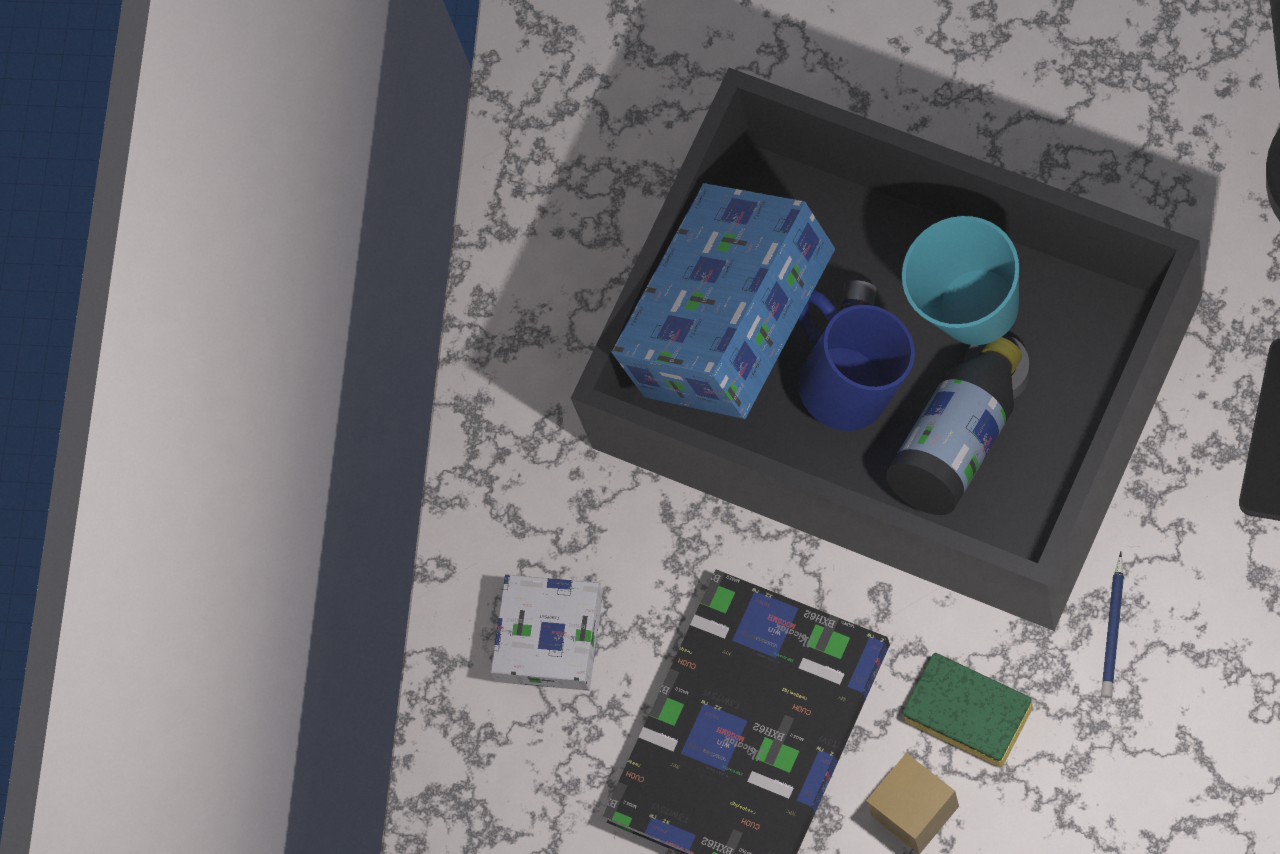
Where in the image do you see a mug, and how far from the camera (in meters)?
(853, 363), 3.465 meters

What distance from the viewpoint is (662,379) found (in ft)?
11.085

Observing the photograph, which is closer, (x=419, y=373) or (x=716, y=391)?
(x=716, y=391)

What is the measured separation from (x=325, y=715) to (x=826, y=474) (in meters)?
0.499

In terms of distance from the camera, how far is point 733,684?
3400 millimetres

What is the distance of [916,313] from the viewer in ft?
11.489

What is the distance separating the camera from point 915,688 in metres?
3.375

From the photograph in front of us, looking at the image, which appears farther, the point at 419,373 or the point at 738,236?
the point at 419,373

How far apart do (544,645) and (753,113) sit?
45.9 cm

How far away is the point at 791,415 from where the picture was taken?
348.7 centimetres

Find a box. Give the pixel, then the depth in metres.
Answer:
(547, 632), 3.427 metres

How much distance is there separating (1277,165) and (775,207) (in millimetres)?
409

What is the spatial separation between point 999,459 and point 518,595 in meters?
0.394

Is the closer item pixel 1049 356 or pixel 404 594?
pixel 1049 356

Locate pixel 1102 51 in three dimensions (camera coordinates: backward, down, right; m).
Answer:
(-3.559, -0.305, 0.376)

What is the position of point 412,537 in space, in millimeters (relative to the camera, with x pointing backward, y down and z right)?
(-3979, 100, -207)

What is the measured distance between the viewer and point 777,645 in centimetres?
340.6

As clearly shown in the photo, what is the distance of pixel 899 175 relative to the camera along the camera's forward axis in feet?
11.431

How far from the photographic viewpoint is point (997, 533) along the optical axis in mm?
3432
